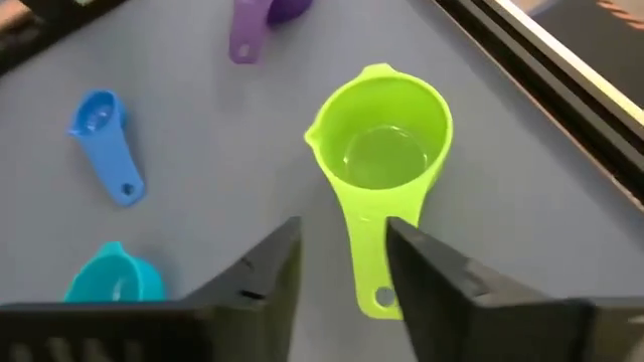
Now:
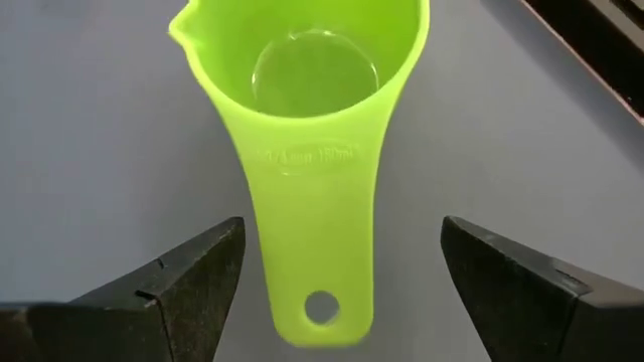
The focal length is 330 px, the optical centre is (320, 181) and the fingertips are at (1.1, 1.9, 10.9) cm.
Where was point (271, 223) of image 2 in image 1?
[358, 246]
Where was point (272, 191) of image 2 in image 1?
[359, 230]
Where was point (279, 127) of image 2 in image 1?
[364, 195]
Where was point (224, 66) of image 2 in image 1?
[331, 153]
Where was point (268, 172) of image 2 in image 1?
[357, 219]
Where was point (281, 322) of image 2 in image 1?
[363, 305]
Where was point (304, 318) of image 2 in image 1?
[375, 302]
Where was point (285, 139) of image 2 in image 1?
[367, 201]
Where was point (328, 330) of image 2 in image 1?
[388, 310]
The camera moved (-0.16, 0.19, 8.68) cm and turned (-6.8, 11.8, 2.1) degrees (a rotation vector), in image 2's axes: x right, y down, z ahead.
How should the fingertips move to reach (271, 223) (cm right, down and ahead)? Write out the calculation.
Same point in image 1: (358, 246)
Lens distortion: small, but the parallax is too slight for a reliable depth
Depth ≈ 10.0 cm
Right of the camera = (x - centre x) · depth / focal length = (271 - 320) · 10.0 / 330 = -1.5 cm
Down from the camera = (y - centre y) · depth / focal length = (223 - 181) · 10.0 / 330 = 1.3 cm
From the fingertips = (right, down, depth) - fingertips = (-1.5, 1.3, 10.0) - (1.1, 1.9, 10.9) = (-2.6, -0.6, -0.9) cm
Is that point where the fingertips would close? maybe
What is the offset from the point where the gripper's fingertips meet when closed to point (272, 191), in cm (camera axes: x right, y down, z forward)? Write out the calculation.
Same point in image 1: (359, 230)
Lens distortion: small
Without the rotation = (359, 230) rotated by (6.8, -11.8, -2.1) degrees = (292, 190)
Disparity in x = 292 - 272 = 20 px
Pixels from centre = 292 - 320 = -28 px
Depth = (focal length · move right - pixels from centre · move ahead) / disparity = (330 · (-0.16) - (-28) · 8.68) / 20 = (-52.8 - (-243.04)) / 20 = 190.24 / 20 = 9.5 cm
Right of the camera = (x - centre x) · depth / focal length = (272 - 320) · 9.5 / 330 = -1.4 cm
Down from the camera = (y - centre y) · depth / focal length = (191 - 181) · 9.5 / 330 = 0.3 cm
From the fingertips = (right, down, depth) - fingertips = (-1.4, 0.3, 9.5) - (1.1, 1.9, 10.9) = (-2.5, -1.6, -1.4) cm
Is that point where the fingertips would close? no
